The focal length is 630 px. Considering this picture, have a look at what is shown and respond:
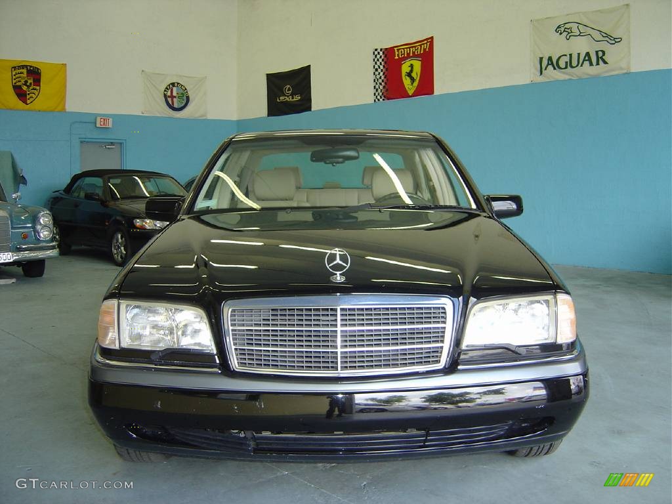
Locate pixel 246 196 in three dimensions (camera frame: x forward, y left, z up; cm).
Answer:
(284, 40, 25)

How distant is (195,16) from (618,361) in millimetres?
12383

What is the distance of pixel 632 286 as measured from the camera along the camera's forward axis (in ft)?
21.5

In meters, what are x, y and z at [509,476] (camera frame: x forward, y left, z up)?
(2.23, -0.62, -0.80)

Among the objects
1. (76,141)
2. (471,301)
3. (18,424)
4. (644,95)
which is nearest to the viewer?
(471,301)

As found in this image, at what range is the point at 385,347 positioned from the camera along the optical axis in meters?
1.77

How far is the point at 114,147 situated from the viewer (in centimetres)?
1294

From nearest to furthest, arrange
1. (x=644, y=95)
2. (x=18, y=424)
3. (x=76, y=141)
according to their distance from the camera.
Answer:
(x=18, y=424) < (x=644, y=95) < (x=76, y=141)

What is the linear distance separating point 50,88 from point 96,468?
11.4m

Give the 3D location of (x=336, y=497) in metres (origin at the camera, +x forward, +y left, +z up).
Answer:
(2.08, 0.00, -0.81)

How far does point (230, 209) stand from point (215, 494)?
45.5 inches

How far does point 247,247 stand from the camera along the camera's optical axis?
83.1 inches

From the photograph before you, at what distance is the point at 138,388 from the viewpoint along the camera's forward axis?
1.76m

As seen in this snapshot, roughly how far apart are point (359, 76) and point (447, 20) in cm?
213

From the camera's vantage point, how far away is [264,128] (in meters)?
13.3

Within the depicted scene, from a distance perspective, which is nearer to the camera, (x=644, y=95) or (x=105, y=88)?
(x=644, y=95)

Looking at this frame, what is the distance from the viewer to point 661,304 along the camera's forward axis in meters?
5.59

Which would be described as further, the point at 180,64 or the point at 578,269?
the point at 180,64

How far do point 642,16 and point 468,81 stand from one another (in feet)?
8.47

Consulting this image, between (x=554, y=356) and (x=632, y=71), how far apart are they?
6.84 metres

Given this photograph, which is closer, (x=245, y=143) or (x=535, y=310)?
(x=535, y=310)

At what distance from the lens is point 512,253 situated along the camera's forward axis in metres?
2.09

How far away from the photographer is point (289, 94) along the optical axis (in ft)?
41.9
